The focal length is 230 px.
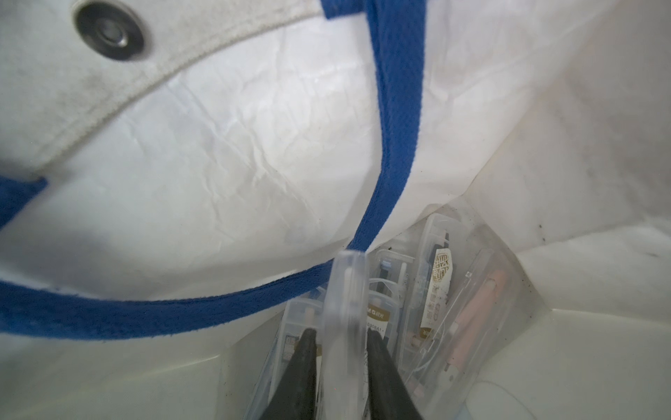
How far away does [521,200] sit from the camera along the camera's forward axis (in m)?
0.14

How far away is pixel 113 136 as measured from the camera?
0.235 ft

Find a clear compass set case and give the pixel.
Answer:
(345, 287)

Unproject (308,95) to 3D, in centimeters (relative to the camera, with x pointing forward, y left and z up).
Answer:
(9.1, 1.3, 4.1)

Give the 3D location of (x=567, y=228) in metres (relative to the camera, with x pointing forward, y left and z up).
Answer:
(0.108, -0.104, -0.009)

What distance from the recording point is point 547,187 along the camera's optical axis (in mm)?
113

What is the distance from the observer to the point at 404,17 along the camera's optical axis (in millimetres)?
65

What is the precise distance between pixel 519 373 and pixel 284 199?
201 millimetres

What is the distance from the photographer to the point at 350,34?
7.4cm

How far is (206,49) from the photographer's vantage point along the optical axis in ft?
0.23

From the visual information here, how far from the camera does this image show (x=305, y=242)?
18.5cm

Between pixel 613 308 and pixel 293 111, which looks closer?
pixel 293 111

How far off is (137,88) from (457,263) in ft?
0.80

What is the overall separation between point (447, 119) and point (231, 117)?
93 millimetres

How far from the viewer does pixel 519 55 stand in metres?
0.08

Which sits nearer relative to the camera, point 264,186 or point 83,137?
point 83,137
